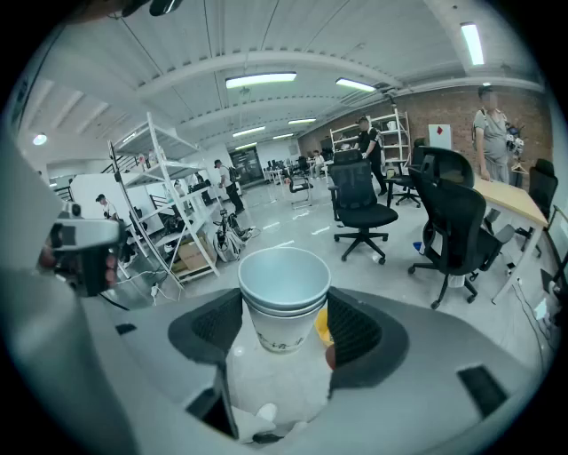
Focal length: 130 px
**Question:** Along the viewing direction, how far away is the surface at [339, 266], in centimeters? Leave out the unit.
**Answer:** 126.2

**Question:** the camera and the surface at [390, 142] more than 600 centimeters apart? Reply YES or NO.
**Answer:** NO.

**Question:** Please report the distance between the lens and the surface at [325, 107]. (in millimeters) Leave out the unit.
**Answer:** 3968

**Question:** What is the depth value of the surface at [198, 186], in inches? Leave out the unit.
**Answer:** 87.6

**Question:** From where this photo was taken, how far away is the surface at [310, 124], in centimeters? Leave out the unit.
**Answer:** 536.7

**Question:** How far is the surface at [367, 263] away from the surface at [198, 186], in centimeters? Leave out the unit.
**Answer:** 290.2

